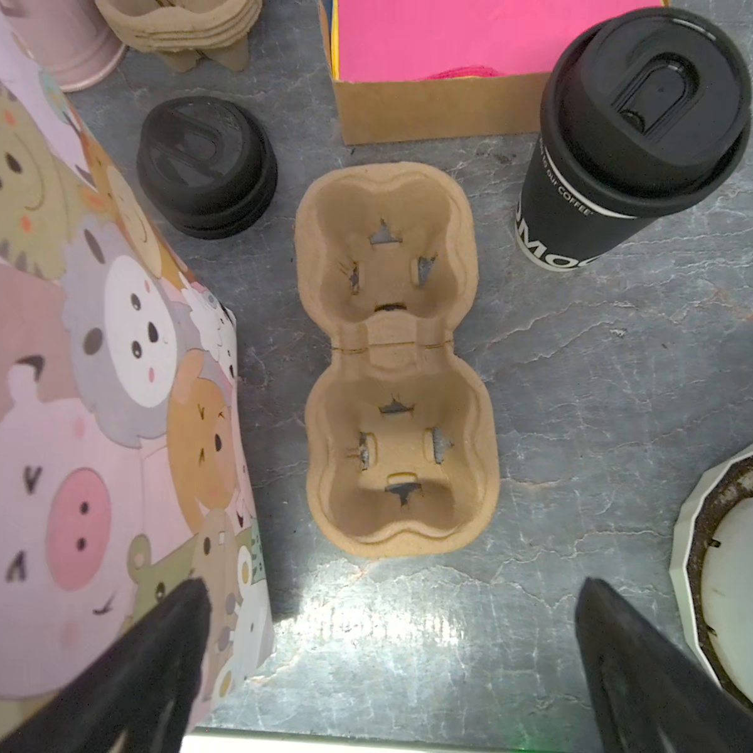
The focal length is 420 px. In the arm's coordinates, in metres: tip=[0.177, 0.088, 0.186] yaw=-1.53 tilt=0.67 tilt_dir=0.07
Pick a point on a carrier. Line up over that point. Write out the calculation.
Carrier: at (395, 390)
Where the gripper would land: (397, 522)
Error right in the picture ≈ -0.001 m
Error up in the picture ≈ 0.070 m
Picture right, in the arm's axes = (cos(yaw), sin(yaw)) = (cos(-1.53), sin(-1.53)) = (0.041, -0.999)
Picture up, in the arm's axes = (-sin(yaw), cos(yaw)) = (0.999, 0.041)
Move = error right × picture right + error up × picture up = -0.001 × (0.041, -0.999) + 0.070 × (0.999, 0.041) = (0.070, 0.004) m
Target = tip + move = (0.177, 0.088) + (0.070, 0.004) = (0.247, 0.092) m
Distance to move = √(0.070² + 0.004²) = 0.070 m
Lined up before the move (within 0.02 m)? 0.070 ≥ 0.02, so no
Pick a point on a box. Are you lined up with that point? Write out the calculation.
Box: at (433, 111)
Where the gripper would land: (397, 522)
Error right in the picture ≈ 0.024 m
Error up in the picture ≈ 0.243 m
Picture right, in the arm's axes = (cos(yaw), sin(yaw)) = (cos(-1.53), sin(-1.53)) = (0.041, -0.999)
Picture up, in the arm's axes = (-sin(yaw), cos(yaw)) = (0.999, 0.041)
Move = error right × picture right + error up × picture up = 0.024 × (0.041, -0.999) + 0.243 × (0.999, 0.041) = (0.244, -0.014) m
Target = tip + move = (0.177, 0.088) + (0.244, -0.014) = (0.421, 0.074) m
Distance to move = √(0.244² + (-0.014)²) = 0.244 m
Lined up (within 0.02 m)? 0.244 ≥ 0.02, so no
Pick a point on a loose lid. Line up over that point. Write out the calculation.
Loose lid: at (207, 167)
Where the gripper would land: (397, 522)
Error right in the picture ≈ -0.125 m
Error up in the picture ≈ 0.204 m
Picture right, in the arm's axes = (cos(yaw), sin(yaw)) = (cos(-1.53), sin(-1.53)) = (0.041, -0.999)
Picture up, in the arm's axes = (-sin(yaw), cos(yaw)) = (0.999, 0.041)
Move = error right × picture right + error up × picture up = -0.125 × (0.041, -0.999) + 0.204 × (0.999, 0.041) = (0.199, 0.133) m
Target = tip + move = (0.177, 0.088) + (0.199, 0.133) = (0.376, 0.221) m
Distance to move = √(0.199² + 0.133²) = 0.239 m
Lined up before the move (within 0.02 m)? 0.239 ≥ 0.02, so no
